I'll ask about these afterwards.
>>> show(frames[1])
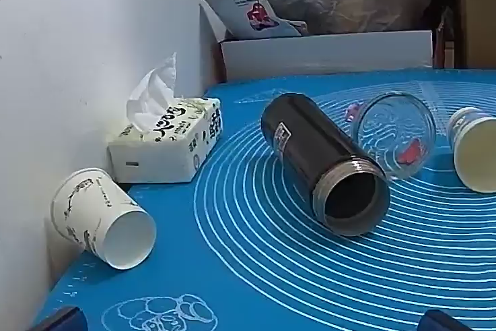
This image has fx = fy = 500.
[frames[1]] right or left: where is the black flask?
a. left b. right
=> b. right
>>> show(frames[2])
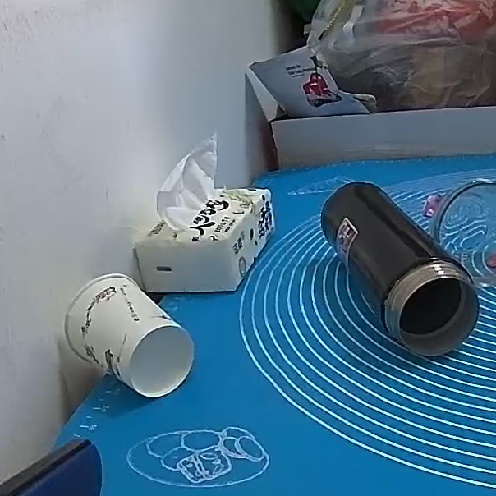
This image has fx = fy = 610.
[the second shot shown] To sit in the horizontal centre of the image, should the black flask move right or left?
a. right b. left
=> b. left
